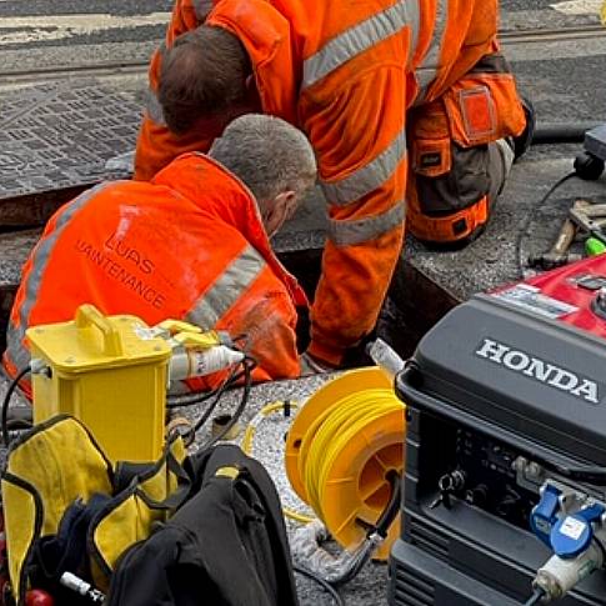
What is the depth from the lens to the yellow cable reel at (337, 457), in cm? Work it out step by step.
Opposite edges: (346, 371), (346, 548)
True span across the view ≈ 34.7 cm
Span in the image = 548 − 371 = 177 px
Focal length ≈ 1650 px
Distance from the camera = focal length × true span / span in the image = 1650 × 34.7 / 177 = 323.5 cm
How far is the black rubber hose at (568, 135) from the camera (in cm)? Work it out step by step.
Opposite edges: (534, 128), (596, 126)
True span across the view ≈ 22.4 cm
Span in the image = √((596 − 534)² + (128 − 126)²) = 62 px
Distance from the camera = focal length × true span / span in the image = 1650 × 22.4 / 62 = 596.1 cm
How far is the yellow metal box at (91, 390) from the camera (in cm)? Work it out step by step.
Opposite edges: (112, 315), (112, 461)
True span across the view ≈ 28.9 cm
Span in the image = 461 − 315 = 146 px
Distance from the camera = focal length × true span / span in the image = 1650 × 28.9 / 146 = 326.6 cm
